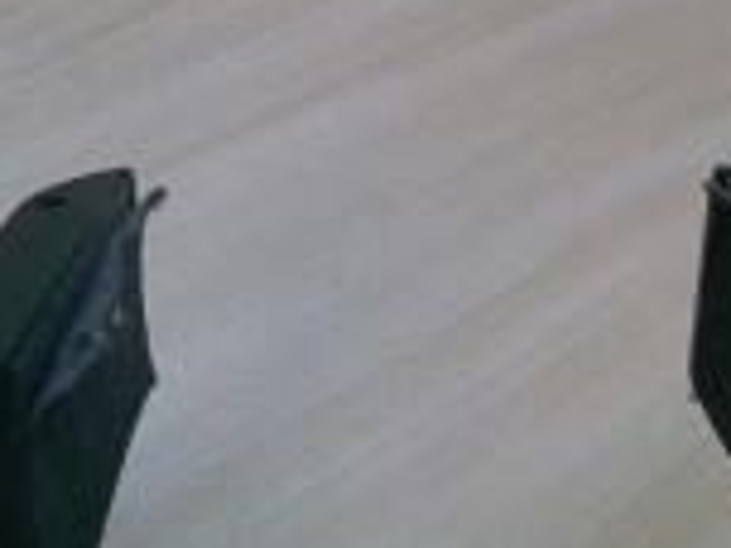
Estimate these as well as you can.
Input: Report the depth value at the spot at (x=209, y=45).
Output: approximately 184 millimeters
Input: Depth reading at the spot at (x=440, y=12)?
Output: approximately 205 millimeters
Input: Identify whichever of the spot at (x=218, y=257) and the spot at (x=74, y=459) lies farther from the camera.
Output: the spot at (x=218, y=257)
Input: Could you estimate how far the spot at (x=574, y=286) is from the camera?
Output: approximately 186 millimeters
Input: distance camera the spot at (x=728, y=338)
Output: approximately 97 millimeters
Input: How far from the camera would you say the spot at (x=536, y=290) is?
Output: approximately 184 millimeters
